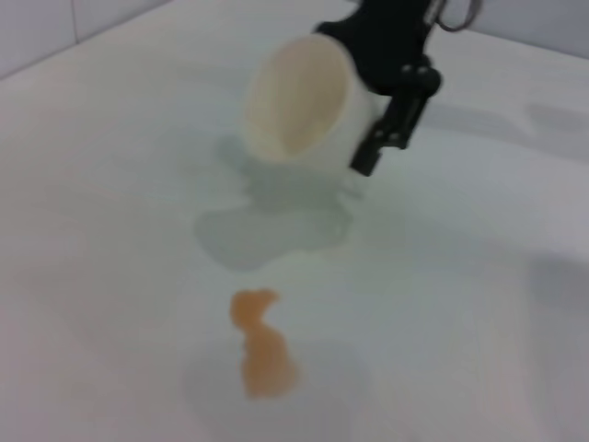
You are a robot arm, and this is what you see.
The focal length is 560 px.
measured depth of the spot at 137,378 - 30.5 cm
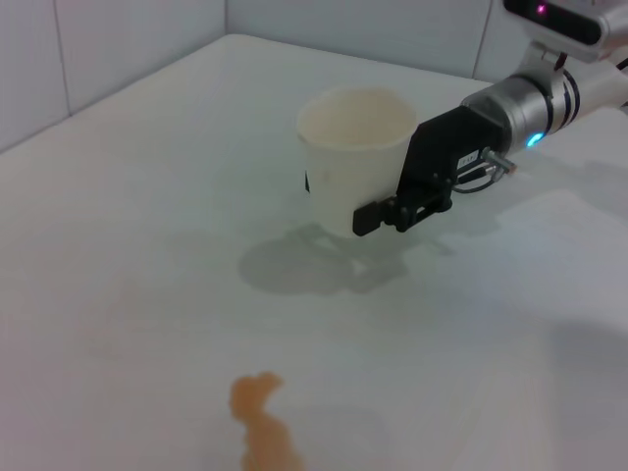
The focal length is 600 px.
measured depth of the cup at 356,156 - 36.8 cm
